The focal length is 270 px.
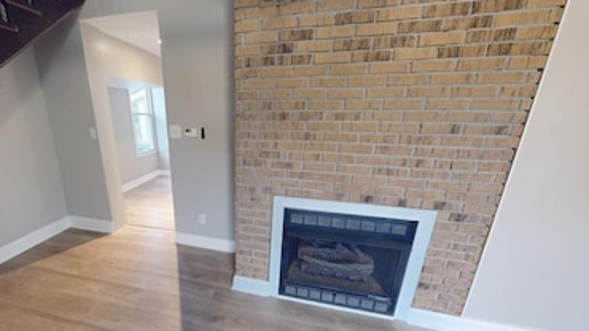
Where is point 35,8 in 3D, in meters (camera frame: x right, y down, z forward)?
(-1.90, -1.15, 1.57)

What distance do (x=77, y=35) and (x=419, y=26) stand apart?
8.91 feet

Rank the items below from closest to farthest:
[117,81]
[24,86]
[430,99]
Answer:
[430,99] < [24,86] < [117,81]

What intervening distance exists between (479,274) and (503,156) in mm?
728

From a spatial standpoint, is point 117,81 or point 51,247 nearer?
point 51,247

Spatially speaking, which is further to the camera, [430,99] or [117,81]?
[117,81]

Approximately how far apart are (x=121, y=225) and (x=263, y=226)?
1908 millimetres

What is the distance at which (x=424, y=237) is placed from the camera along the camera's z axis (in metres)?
1.92

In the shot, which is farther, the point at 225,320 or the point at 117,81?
the point at 117,81

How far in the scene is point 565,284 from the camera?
1.95 metres

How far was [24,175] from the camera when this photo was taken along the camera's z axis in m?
2.07

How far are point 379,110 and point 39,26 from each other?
2.46 meters

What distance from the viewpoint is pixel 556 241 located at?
6.24 ft

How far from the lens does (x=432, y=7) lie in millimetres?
1601

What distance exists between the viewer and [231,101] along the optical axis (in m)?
2.26

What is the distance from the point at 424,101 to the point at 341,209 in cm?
78

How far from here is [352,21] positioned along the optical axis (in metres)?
1.64

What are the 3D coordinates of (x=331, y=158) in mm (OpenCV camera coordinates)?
(163, -46, 1836)

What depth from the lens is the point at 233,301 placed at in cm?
196

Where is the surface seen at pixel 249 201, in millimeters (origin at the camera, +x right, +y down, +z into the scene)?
(-396, 260, 1958)

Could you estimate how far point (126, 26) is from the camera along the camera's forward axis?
2386 millimetres

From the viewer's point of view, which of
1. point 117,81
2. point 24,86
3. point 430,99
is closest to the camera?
point 430,99

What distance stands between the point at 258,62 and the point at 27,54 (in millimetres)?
2334
